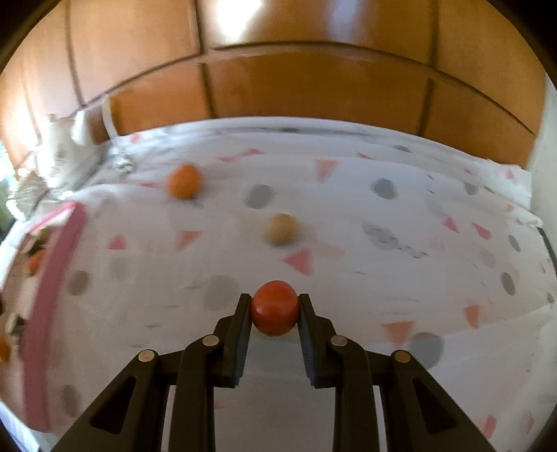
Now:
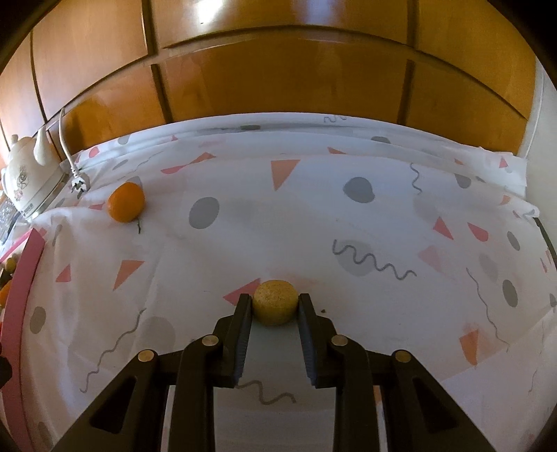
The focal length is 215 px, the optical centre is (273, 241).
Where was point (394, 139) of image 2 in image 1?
[413, 148]
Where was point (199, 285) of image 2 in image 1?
[258, 252]
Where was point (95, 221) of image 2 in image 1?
[148, 197]
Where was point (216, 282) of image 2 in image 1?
[272, 250]
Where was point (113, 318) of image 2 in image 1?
[173, 278]
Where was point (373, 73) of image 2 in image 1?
[397, 89]
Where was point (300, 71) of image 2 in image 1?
[335, 83]
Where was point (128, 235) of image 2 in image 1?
[186, 210]
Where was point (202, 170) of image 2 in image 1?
[256, 162]
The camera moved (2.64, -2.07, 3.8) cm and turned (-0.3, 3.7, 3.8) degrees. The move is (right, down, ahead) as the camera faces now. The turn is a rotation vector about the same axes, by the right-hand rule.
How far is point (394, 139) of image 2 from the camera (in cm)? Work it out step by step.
Match in image 1: (413, 148)
Lens distortion: too large to triangulate
Depth ≈ 24.4 cm
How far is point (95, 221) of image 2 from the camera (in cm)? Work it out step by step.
Match in image 1: (148, 197)
Lens distortion: too large to triangulate
Depth ≈ 17.4 cm
